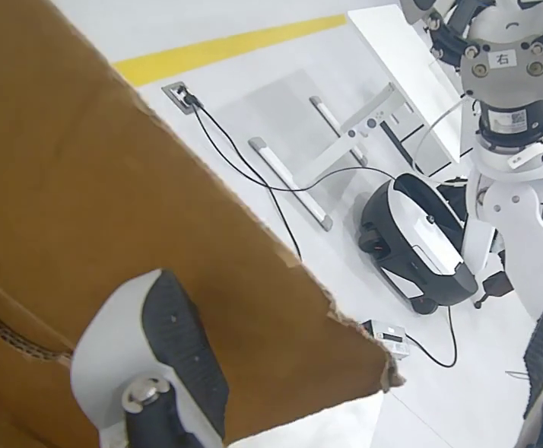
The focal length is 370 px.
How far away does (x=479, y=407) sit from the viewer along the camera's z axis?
1.728m

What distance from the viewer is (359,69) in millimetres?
3013

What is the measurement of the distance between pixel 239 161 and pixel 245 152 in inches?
3.10

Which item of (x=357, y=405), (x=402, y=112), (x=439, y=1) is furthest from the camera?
(x=402, y=112)

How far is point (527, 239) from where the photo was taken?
0.302m

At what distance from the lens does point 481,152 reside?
30.0 cm

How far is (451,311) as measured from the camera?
80.80 inches

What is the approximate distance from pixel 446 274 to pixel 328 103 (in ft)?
4.267

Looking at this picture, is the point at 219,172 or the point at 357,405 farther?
the point at 219,172

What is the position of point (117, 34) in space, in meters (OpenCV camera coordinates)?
(-0.521, -0.648, 1.485)

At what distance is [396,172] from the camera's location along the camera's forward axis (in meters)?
2.505

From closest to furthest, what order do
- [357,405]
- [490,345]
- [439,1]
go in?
[439,1], [357,405], [490,345]

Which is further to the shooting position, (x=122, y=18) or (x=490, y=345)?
(x=490, y=345)

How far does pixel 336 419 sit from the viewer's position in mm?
430

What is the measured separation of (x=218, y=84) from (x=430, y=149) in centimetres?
167.7

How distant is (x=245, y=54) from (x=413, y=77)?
96.1 centimetres

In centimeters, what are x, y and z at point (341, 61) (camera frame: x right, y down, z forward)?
(52.2, -121.1, 282.6)

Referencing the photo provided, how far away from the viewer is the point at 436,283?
1600 mm

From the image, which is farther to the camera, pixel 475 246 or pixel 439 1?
pixel 475 246

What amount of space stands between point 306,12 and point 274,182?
183.5 centimetres

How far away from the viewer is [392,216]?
5.352ft

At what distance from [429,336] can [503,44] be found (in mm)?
1821

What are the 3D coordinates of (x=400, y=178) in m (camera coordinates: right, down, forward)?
(0.644, -0.241, 1.801)
